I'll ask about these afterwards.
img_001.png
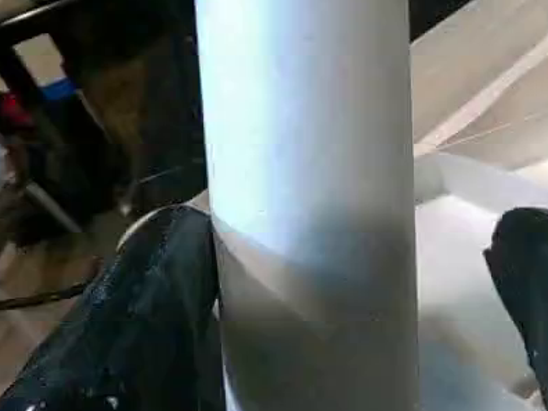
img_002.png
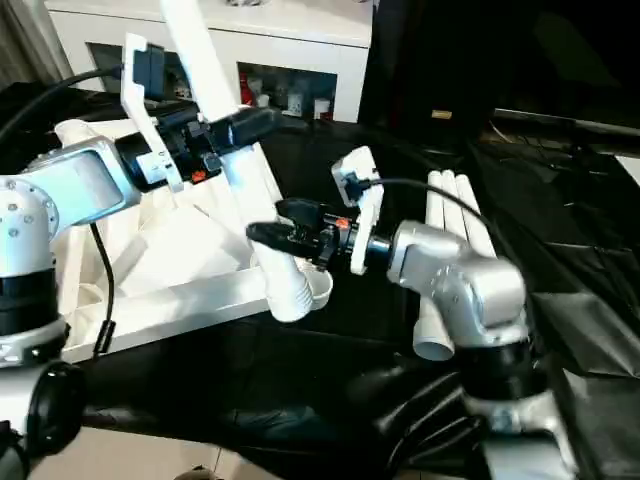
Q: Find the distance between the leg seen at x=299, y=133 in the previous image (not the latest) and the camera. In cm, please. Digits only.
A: 8
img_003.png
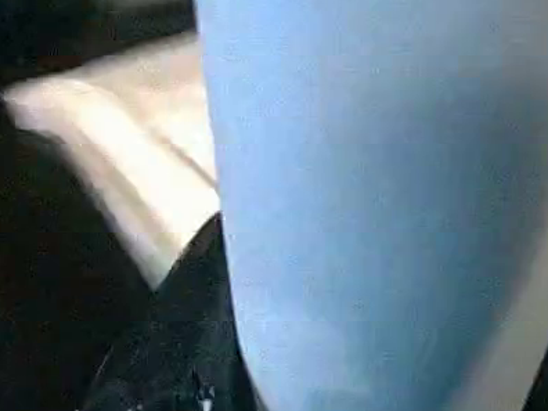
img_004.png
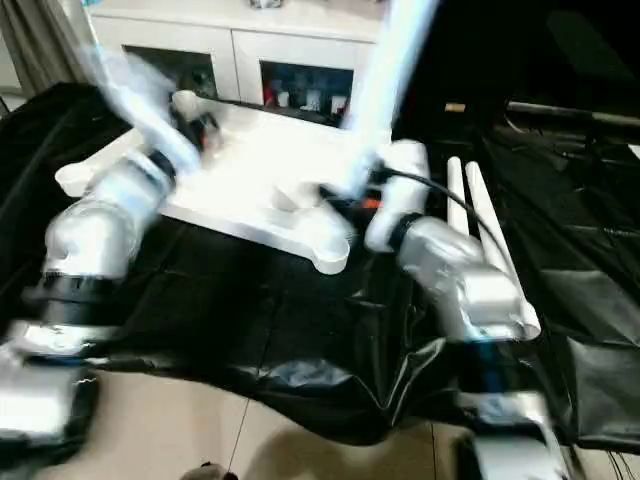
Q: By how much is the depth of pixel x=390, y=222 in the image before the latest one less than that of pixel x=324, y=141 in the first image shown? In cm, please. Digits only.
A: 3
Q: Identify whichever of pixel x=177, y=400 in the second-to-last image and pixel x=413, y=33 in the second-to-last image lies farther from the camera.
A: pixel x=177, y=400 in the second-to-last image
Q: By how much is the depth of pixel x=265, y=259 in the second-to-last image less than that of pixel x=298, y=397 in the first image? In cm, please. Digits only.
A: 3
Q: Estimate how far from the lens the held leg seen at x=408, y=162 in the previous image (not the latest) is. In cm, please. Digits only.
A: 5
